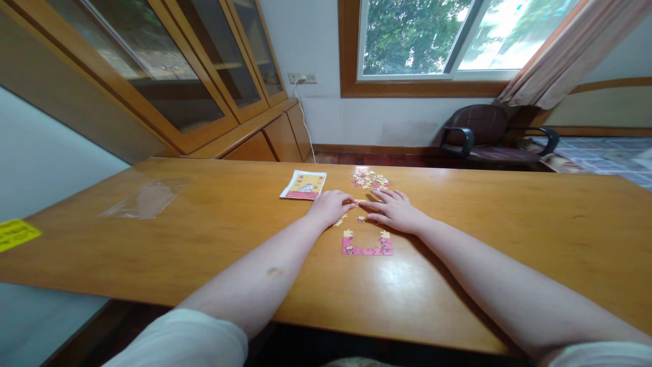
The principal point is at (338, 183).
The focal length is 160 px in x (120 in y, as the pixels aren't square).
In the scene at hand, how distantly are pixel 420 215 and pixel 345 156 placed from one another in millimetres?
1707

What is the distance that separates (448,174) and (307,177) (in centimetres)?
45.7

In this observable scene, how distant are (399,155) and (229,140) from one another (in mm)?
1617

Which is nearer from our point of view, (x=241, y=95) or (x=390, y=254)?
(x=390, y=254)

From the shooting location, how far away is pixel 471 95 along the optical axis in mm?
1427

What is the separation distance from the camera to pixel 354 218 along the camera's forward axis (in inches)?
15.16

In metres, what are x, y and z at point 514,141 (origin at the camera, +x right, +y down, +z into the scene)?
(1.540, -0.487, 1.397)

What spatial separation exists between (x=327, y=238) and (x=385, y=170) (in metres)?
0.349

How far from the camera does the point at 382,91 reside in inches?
56.35

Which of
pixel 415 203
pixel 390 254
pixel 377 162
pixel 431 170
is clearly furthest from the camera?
pixel 377 162

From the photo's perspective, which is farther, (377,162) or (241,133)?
(377,162)

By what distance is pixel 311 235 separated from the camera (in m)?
0.299

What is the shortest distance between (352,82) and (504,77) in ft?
3.724

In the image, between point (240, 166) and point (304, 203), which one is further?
point (240, 166)

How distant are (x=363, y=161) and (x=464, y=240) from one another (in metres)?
1.682

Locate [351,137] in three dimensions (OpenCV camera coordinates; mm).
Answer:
(145, -699, 1825)

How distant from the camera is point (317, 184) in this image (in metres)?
0.491

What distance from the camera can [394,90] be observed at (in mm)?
1408

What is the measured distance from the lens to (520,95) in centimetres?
122.4

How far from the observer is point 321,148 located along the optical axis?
1994 millimetres

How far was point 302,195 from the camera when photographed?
441mm

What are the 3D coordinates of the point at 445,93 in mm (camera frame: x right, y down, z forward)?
(961, -1079, 1432)

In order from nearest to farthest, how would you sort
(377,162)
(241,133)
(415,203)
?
(415,203) < (241,133) < (377,162)
